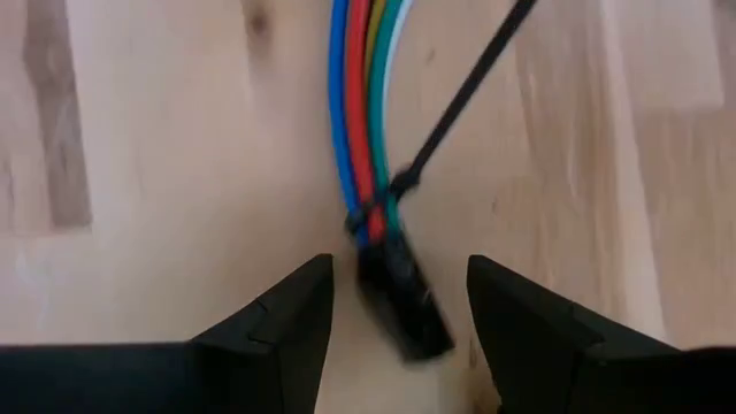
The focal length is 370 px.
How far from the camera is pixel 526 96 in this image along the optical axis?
12.7 cm

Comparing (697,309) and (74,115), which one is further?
(697,309)

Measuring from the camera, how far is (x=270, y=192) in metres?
0.11

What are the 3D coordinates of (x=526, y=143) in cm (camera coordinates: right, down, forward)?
(5.2, -2.3, 12.6)

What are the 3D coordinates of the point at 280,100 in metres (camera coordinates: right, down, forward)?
(-0.027, -0.033, 0.110)

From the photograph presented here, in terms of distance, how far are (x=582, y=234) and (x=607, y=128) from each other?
4.0 cm

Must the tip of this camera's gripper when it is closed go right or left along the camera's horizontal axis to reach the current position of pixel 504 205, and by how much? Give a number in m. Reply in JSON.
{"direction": "right", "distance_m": 0.034}

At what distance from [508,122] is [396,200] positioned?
48mm

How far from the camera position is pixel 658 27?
13.9 cm

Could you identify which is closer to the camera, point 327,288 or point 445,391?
point 327,288

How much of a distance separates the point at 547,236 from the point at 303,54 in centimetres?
9.9

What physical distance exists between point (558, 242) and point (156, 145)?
5.06 inches

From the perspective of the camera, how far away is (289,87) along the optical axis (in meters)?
0.11

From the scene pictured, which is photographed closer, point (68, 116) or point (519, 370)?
point (519, 370)

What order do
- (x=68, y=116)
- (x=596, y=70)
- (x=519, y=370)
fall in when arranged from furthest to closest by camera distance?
(x=596, y=70), (x=68, y=116), (x=519, y=370)

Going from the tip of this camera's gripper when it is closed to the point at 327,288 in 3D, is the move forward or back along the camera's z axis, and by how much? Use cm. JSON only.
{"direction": "back", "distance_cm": 2.0}

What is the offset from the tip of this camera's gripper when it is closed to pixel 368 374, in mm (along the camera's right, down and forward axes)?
(-11, 30, 1)

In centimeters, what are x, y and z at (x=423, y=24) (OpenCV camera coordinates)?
(1.7, -6.1, 12.1)

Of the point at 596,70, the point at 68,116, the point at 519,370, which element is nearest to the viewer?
the point at 519,370

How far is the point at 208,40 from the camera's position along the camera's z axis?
107 millimetres

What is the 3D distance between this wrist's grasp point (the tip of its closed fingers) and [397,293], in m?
0.006

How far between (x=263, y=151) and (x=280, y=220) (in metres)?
0.02

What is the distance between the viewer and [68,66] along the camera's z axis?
0.10 metres

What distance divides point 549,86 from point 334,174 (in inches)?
3.21

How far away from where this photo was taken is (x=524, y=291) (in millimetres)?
80

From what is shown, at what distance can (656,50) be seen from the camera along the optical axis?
139mm

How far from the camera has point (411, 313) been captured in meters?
0.11
